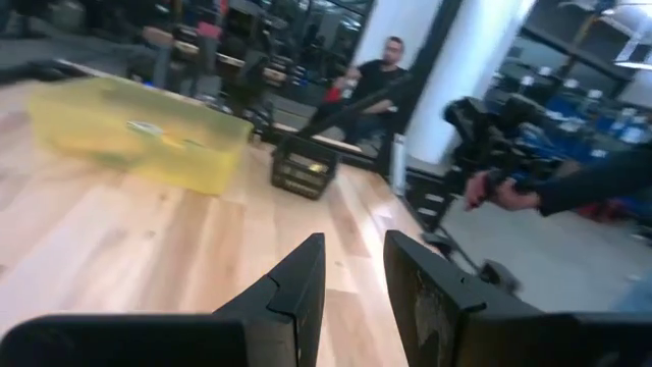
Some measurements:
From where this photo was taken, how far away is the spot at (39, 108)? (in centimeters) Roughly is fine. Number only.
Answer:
39
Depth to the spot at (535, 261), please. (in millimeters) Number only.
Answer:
2746
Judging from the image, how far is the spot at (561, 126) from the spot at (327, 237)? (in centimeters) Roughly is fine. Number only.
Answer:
539
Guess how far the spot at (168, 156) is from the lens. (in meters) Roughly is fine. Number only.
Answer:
0.42
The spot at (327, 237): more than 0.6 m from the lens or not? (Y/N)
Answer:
N
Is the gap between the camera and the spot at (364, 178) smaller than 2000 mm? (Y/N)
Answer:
Y
